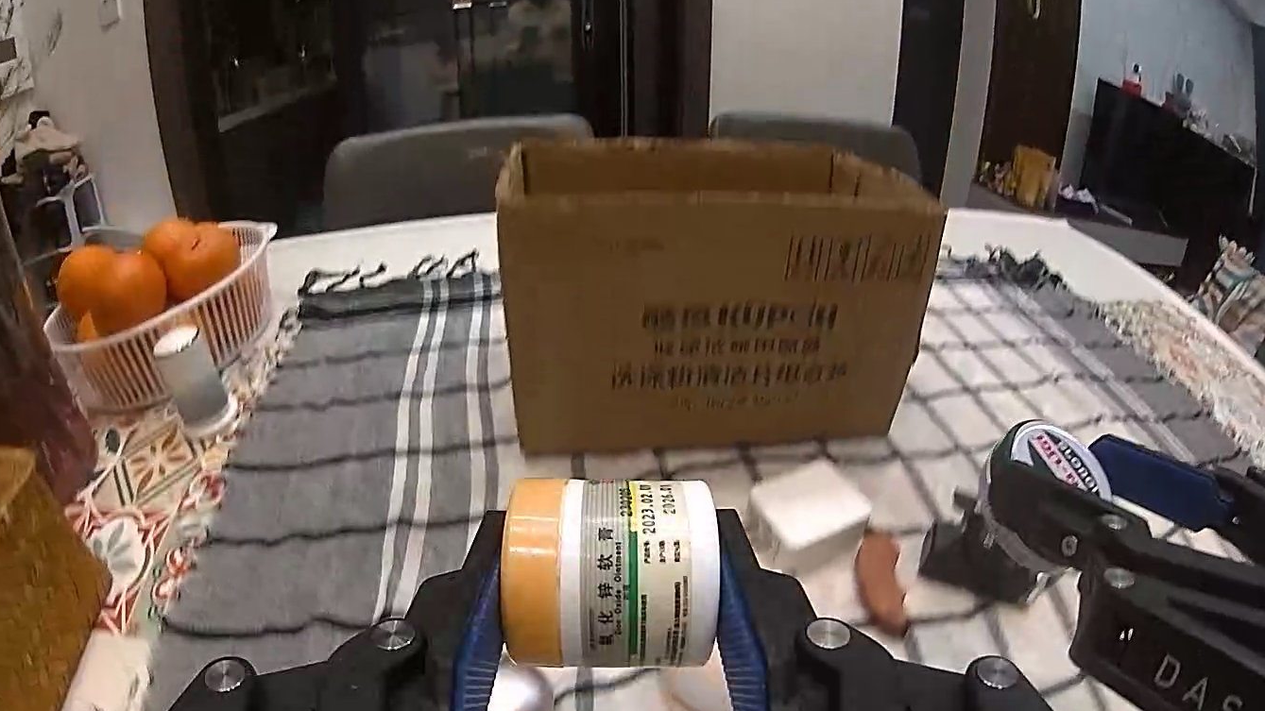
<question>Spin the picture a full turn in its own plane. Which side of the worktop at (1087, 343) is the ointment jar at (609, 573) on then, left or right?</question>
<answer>Left.</answer>
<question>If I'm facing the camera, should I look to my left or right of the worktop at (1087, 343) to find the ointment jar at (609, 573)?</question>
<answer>Right.</answer>
